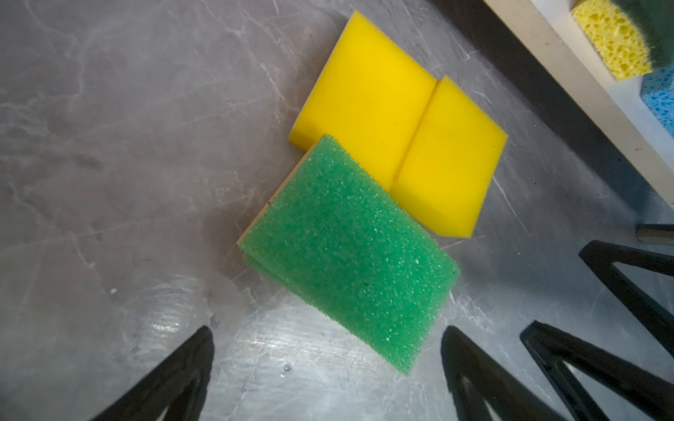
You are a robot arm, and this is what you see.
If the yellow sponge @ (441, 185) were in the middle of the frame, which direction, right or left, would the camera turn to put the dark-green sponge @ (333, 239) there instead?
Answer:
left
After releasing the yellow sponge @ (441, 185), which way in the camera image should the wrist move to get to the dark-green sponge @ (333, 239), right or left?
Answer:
left
